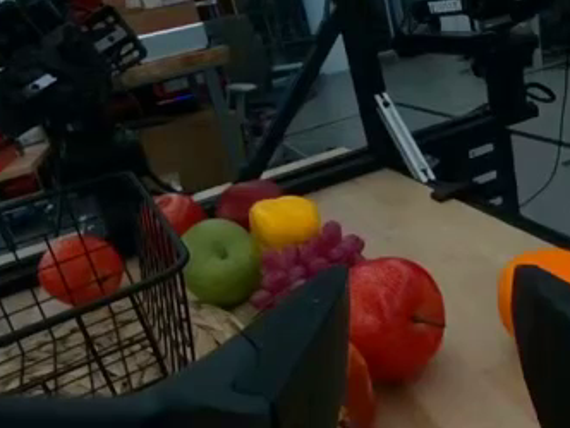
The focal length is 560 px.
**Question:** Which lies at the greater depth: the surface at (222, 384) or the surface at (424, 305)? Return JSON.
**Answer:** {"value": "surface at (424, 305)"}

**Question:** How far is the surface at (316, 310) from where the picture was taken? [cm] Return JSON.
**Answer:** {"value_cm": 8.3}

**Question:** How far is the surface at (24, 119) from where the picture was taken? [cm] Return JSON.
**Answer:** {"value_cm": 56.3}

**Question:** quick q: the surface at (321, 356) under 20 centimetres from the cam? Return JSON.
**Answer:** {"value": true}

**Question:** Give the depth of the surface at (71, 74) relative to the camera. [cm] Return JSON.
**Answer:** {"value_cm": 55.3}

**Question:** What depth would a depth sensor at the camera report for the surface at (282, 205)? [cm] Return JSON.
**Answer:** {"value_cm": 56.9}

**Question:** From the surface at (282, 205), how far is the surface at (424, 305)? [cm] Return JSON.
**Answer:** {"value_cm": 23.9}

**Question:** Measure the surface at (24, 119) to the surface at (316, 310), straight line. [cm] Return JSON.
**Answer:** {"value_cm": 54.6}

